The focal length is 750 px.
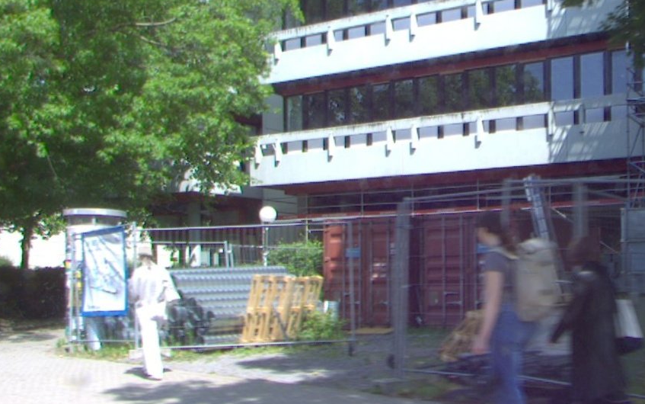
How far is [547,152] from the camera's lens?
90.5ft

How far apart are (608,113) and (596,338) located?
24.1 m

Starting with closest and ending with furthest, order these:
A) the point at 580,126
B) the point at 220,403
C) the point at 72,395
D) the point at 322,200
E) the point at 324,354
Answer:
the point at 220,403 → the point at 72,395 → the point at 324,354 → the point at 580,126 → the point at 322,200

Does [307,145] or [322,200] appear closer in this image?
[307,145]

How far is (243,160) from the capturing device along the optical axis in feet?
115

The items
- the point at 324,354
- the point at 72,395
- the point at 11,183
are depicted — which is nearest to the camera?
the point at 72,395

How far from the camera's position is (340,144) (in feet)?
115

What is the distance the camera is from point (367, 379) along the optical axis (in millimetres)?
9205

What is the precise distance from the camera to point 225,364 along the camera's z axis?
11.1m

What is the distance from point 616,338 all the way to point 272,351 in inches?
329

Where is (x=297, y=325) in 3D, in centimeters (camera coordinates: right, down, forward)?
(-45, 221, 1410)

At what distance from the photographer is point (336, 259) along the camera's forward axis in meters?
18.4

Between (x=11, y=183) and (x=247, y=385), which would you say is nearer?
(x=247, y=385)

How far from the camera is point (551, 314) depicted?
500cm

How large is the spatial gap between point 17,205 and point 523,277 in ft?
61.2

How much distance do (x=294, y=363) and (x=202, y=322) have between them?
7.40 feet

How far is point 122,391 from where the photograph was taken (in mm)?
8948

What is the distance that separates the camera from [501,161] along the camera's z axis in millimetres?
28729

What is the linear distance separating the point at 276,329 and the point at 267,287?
0.97 meters

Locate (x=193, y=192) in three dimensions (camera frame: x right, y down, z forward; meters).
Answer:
(-6.33, -0.41, 39.91)

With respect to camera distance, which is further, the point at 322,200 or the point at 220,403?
the point at 322,200

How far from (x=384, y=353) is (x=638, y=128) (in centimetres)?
1762

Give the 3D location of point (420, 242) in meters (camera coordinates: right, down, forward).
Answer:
(2.32, 0.91, 17.55)
